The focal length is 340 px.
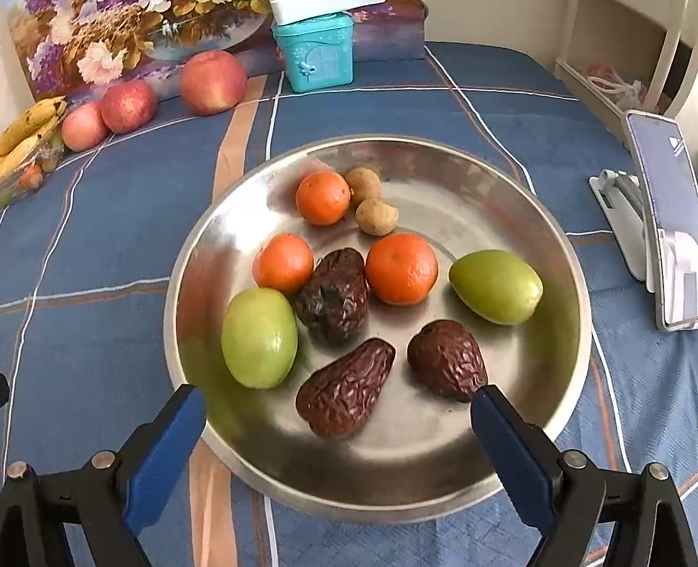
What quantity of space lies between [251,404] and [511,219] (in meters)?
0.191

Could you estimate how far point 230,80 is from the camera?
0.974ft

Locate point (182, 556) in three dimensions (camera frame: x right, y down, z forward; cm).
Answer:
(-8.6, 14.4, 12.0)

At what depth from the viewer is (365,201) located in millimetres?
210

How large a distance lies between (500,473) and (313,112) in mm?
315

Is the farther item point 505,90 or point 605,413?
point 505,90

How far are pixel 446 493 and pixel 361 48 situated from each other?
45.5 centimetres

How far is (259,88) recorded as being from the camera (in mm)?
352

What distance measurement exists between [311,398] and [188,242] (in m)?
0.118

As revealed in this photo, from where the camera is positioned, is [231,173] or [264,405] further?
[231,173]

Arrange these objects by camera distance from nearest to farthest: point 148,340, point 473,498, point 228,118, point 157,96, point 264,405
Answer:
point 473,498, point 264,405, point 148,340, point 228,118, point 157,96

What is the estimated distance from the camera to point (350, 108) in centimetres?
29.8

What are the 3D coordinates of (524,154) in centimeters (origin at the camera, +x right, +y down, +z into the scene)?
(15.6, -11.5, 25.8)

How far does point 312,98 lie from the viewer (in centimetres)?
31.6

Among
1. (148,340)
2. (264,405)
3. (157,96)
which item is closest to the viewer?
(264,405)

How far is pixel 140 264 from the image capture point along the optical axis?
22.2 centimetres

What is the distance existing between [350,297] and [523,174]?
185 mm

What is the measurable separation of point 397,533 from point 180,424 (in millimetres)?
114

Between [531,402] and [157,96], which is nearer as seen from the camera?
[531,402]

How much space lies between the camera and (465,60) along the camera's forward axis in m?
0.373

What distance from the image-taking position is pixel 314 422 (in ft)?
0.465

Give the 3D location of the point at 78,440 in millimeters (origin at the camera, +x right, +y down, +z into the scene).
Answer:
(-176, 102, 153)

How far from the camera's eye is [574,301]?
6.10 inches
